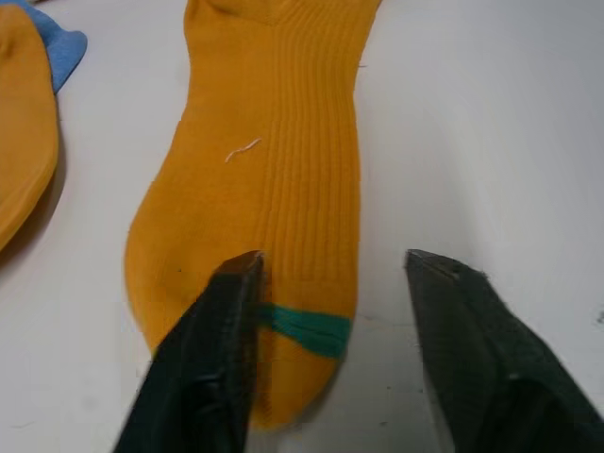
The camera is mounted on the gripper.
Query: Which one is farther, camera-wise: pixel (518, 192) or pixel (45, 99)?
Result: pixel (45, 99)
Query: Which sits closer to the camera, pixel (377, 142) or pixel (275, 319), in this frame?
Result: pixel (275, 319)
Query: Where along the depth axis is pixel (226, 269), counting from the camera in centimetres? Leave out the unit.
Result: 8.5
Query: Depth estimate for pixel (427, 86), please. In centimetres, please. Leave out the unit.
Result: 13.4
Query: Estimate, in the real 3D scene, the distance from pixel (226, 269) to pixel (388, 312). In centimetres, please. Leave out the unit.
Result: 4.5
